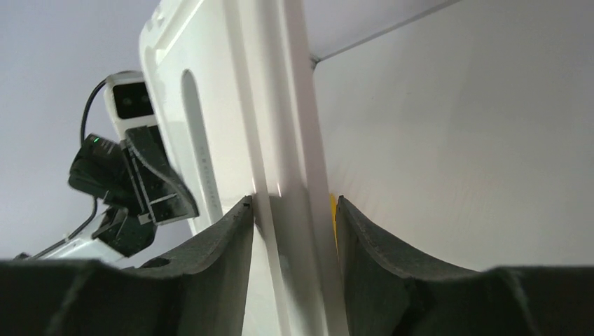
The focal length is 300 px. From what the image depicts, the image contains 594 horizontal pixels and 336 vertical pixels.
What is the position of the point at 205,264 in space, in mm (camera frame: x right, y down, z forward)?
(-22, 23, 71)

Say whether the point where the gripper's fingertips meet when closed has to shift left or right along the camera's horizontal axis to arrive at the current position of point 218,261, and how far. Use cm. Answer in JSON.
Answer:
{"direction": "left", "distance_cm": 1.9}

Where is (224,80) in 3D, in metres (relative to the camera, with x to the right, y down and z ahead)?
(-0.037, -0.044, 0.150)

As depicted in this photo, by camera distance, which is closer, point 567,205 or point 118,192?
point 567,205

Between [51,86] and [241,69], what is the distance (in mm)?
821

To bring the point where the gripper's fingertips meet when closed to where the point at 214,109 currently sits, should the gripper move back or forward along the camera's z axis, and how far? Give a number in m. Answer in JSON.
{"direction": "forward", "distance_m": 0.020}

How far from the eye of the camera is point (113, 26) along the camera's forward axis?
75.6 cm

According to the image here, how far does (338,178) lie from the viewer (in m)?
0.622

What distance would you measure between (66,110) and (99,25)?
227 millimetres

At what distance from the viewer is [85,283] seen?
33mm

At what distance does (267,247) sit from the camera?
0.151 metres

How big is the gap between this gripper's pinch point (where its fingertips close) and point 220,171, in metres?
0.059

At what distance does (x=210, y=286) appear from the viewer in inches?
2.72

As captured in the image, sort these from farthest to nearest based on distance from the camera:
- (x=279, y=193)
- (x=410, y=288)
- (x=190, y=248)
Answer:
(x=279, y=193) → (x=190, y=248) → (x=410, y=288)

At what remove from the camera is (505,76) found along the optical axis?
15.69 inches

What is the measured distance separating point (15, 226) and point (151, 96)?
0.718 m

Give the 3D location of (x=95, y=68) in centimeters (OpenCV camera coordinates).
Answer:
(-50.9, -25.0, 74.6)

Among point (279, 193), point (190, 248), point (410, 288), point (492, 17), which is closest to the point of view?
point (410, 288)

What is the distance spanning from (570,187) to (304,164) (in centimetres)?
31.3

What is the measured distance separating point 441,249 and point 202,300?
380 millimetres

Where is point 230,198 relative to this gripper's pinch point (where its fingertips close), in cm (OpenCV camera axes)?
(-4.0, 0.1, 3.1)

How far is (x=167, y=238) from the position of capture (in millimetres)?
857

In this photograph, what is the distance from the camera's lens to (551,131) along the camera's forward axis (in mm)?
326

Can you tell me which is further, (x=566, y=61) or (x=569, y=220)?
(x=566, y=61)

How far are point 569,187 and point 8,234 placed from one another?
1.036 m

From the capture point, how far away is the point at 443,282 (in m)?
0.042
